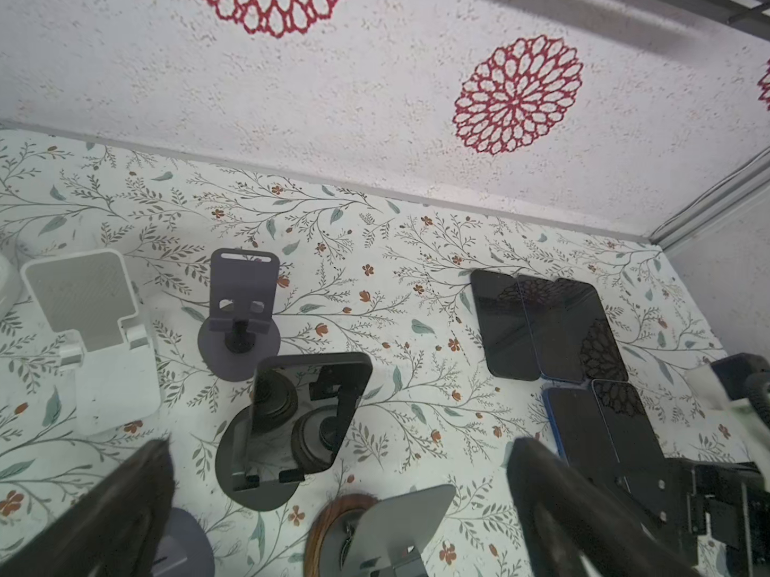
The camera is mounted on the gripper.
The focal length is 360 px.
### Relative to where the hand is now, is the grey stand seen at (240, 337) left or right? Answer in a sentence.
Aligning the TCP with the grey stand seen at (240, 337) requires a shift to the left.

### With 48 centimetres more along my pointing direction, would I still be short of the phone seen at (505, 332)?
no

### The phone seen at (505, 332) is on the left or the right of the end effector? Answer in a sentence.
With the gripper as reference, the phone seen at (505, 332) sits to the right.

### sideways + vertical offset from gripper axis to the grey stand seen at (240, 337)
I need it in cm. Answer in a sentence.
To line the gripper up with the grey stand seen at (240, 337) in its own frame, it should move 11.8 centimetres to the left and 15.4 centimetres down.

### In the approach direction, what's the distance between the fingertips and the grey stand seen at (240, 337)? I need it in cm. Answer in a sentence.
The gripper's remaining advance to be level with the grey stand seen at (240, 337) is 23.8 centimetres.

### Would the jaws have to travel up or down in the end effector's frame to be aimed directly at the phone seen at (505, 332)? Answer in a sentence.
In the gripper's frame, the vertical direction toward the phone seen at (505, 332) is down.

